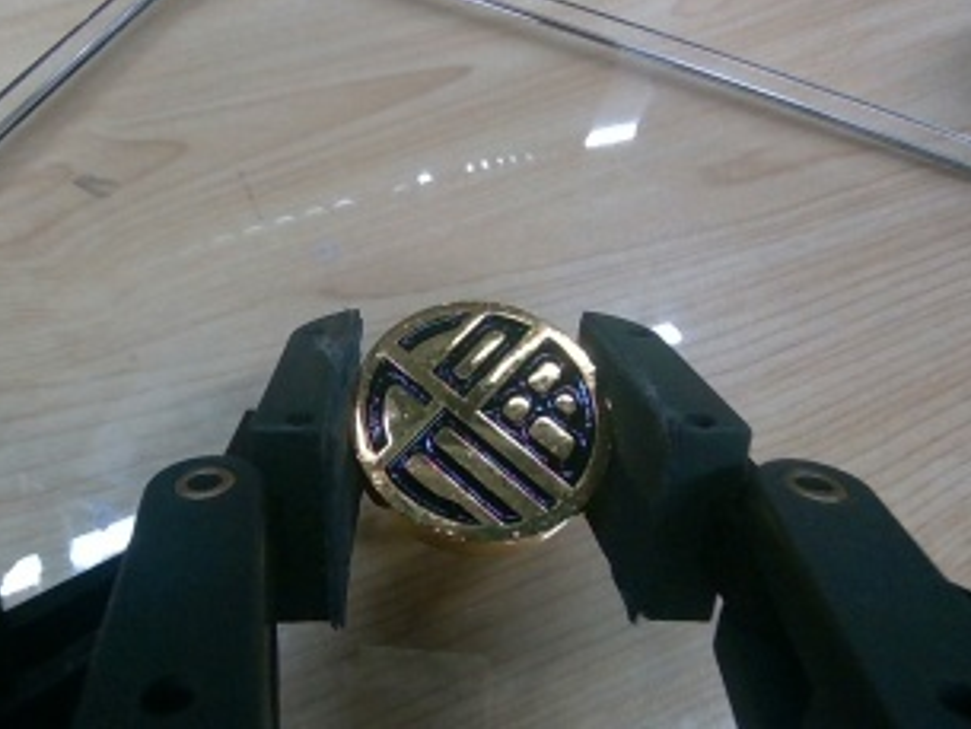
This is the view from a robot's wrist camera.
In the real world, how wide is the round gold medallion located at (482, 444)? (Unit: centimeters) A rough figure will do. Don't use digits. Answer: Three centimetres.
